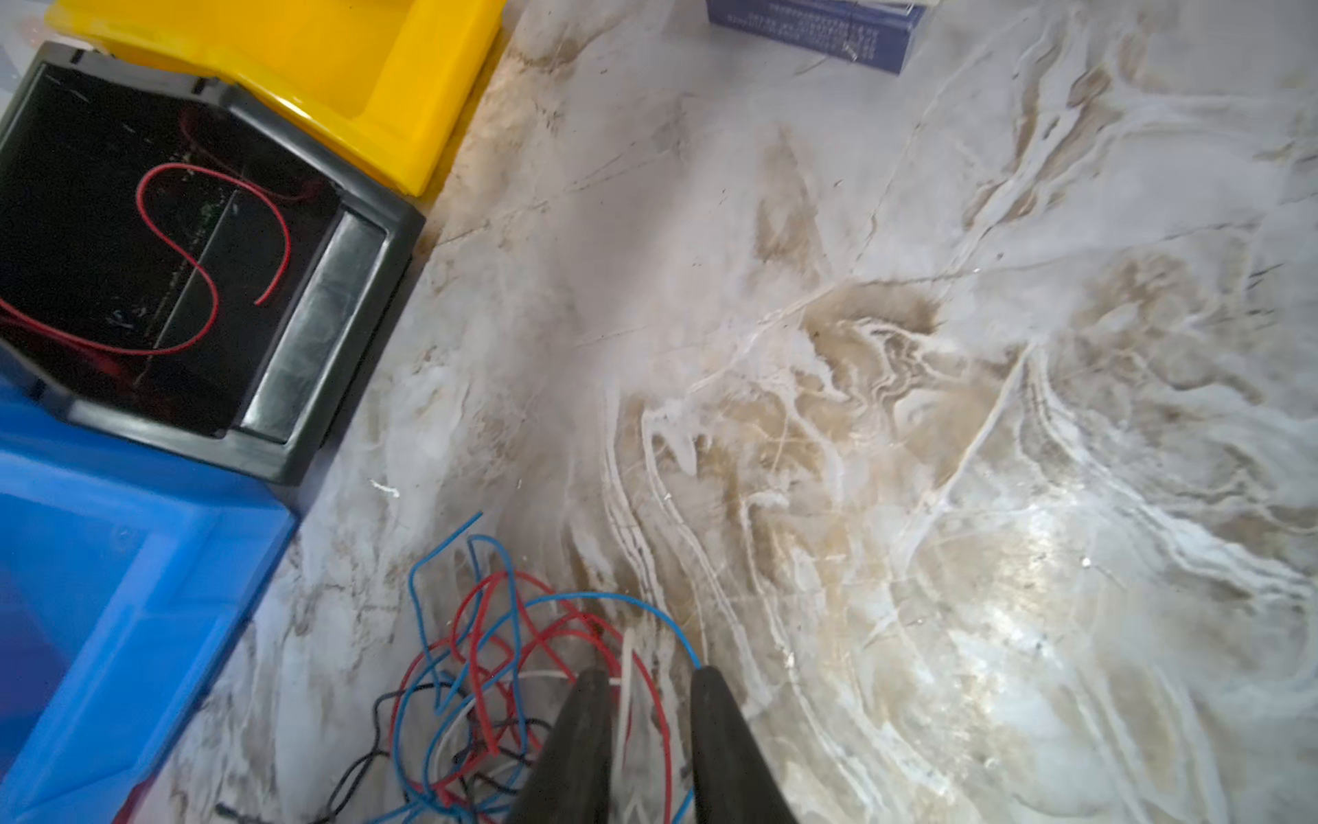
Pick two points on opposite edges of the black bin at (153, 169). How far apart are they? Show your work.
True span ≈ 12.0 cm
Edge pixels: (132, 439), (237, 86)
Span in pixels = √((237 - 132)² + (439 - 86)²) = 368 px
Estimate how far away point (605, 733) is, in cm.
7.9
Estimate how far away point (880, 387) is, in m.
0.16
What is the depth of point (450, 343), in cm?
20.8
